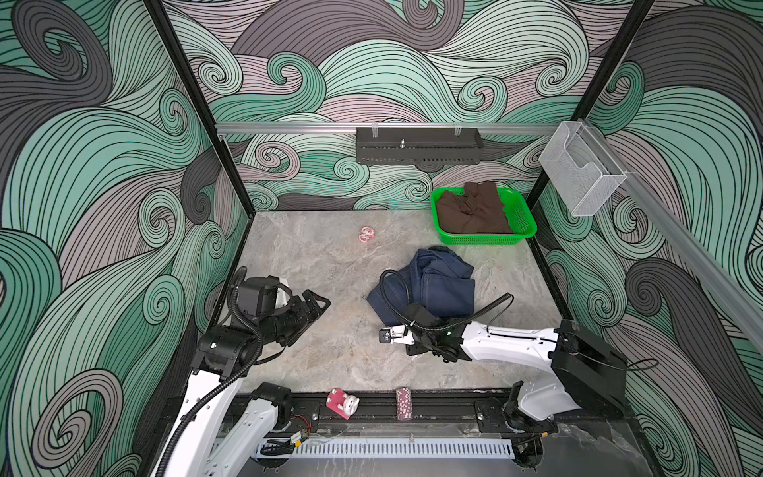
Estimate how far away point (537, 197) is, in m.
1.201
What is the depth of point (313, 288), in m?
0.996
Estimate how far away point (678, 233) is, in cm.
62.6
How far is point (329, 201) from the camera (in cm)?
125.1
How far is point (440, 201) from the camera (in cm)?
118.7
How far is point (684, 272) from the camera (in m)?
0.643
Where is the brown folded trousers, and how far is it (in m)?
(481, 208), 1.161 m
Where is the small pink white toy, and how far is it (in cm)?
(366, 233), 113.3 cm
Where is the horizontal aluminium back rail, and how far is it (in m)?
(488, 128), 0.992 m
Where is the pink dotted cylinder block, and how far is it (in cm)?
(404, 401), 74.3 cm
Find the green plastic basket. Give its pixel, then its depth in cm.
(522, 222), 113.5 cm
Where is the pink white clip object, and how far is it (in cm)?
(345, 405), 69.9 cm
